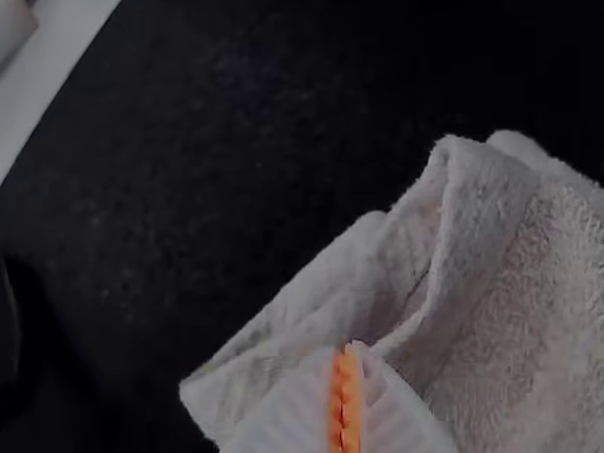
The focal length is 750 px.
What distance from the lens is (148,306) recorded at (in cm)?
30.4

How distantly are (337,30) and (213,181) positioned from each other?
0.078 metres

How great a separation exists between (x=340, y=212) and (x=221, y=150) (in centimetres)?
7.7

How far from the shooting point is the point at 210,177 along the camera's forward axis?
302 mm

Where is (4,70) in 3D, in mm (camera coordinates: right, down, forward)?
(-259, -135, 583)

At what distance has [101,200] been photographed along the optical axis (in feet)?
1.177

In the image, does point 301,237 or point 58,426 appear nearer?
point 301,237

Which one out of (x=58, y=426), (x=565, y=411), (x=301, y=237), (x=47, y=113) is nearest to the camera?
(x=565, y=411)

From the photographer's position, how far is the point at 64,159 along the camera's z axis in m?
0.405

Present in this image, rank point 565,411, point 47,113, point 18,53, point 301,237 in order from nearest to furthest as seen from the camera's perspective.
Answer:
point 565,411 → point 301,237 → point 47,113 → point 18,53

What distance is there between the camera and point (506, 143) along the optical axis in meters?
0.188

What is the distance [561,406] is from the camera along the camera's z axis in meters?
0.153

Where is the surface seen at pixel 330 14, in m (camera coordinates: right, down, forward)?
(0.011, -0.084, 0.284)

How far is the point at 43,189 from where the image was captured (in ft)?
1.353

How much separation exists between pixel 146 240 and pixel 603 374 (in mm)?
219

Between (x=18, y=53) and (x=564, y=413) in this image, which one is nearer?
(x=564, y=413)

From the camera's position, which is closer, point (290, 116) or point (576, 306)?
point (576, 306)

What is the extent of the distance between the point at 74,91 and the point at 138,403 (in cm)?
21.8

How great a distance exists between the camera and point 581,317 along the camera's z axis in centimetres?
15.6

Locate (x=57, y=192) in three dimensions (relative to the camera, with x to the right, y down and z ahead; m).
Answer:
(-0.138, -0.020, 0.398)

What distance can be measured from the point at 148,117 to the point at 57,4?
258mm

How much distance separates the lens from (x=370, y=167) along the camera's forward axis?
0.804 feet
